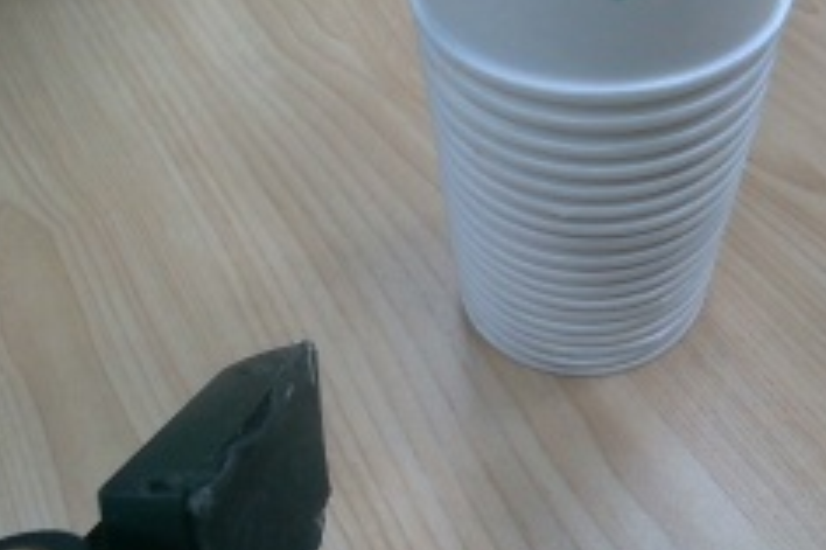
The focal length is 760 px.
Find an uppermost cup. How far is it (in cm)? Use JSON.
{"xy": [596, 12], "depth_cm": 11.7}
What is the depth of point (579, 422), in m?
0.200
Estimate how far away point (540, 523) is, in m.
0.186
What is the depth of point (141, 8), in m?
0.300
